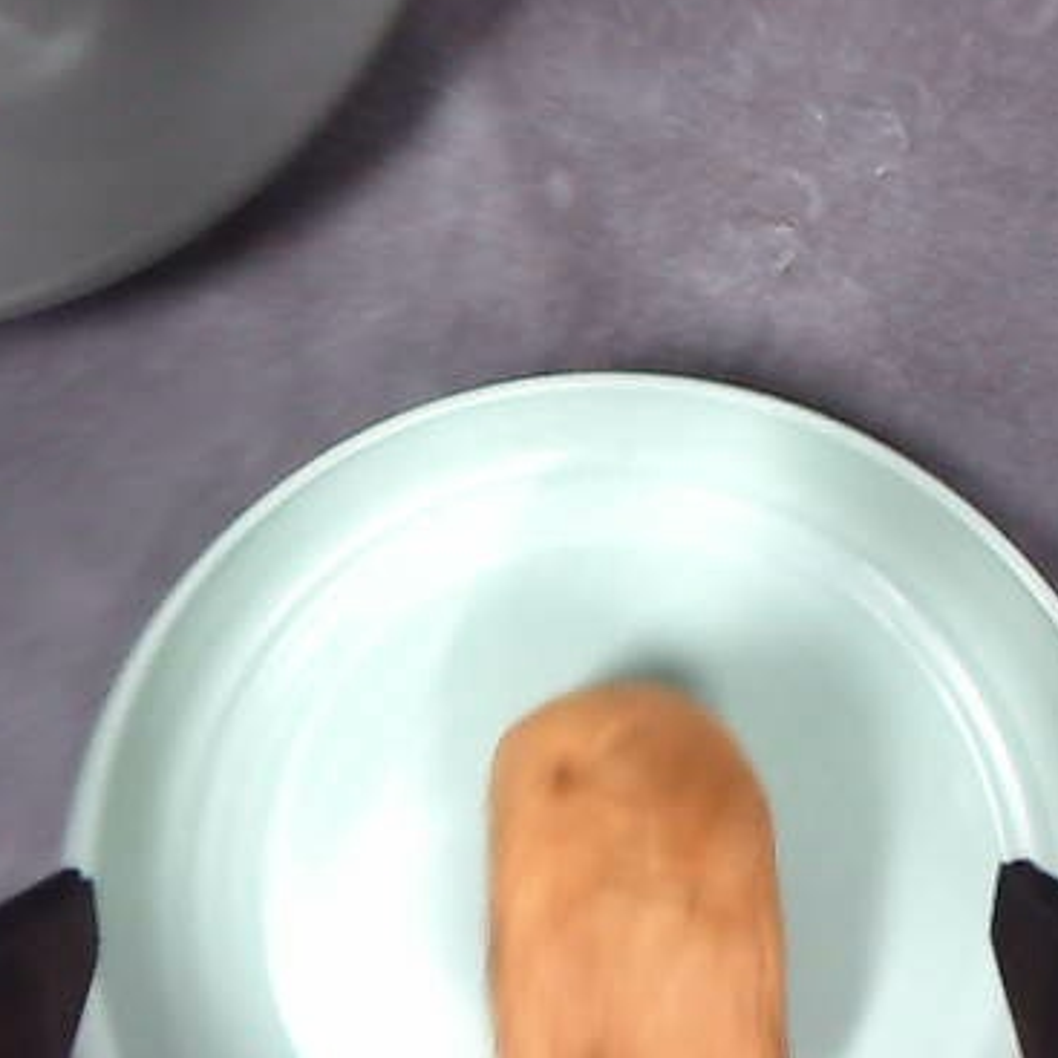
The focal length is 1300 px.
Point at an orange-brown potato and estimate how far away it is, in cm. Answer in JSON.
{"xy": [632, 860], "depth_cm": 20.7}
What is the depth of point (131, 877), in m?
0.253
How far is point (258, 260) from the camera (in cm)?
28.4
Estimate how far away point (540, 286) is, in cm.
27.6
